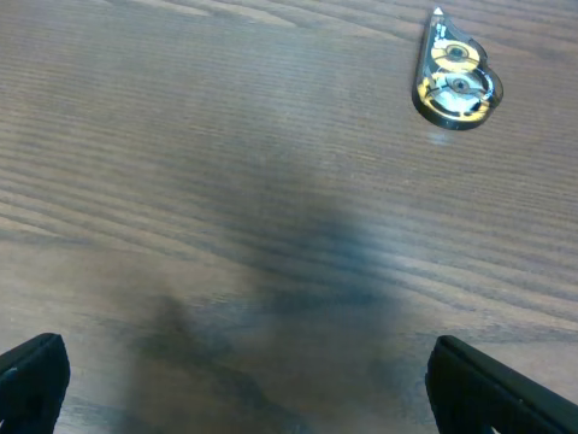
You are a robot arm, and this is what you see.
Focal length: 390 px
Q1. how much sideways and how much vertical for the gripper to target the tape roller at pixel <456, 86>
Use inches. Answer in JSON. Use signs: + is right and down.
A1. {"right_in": 4.9, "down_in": -1.6}

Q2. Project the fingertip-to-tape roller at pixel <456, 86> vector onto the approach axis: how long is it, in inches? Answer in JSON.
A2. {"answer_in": 6.5}

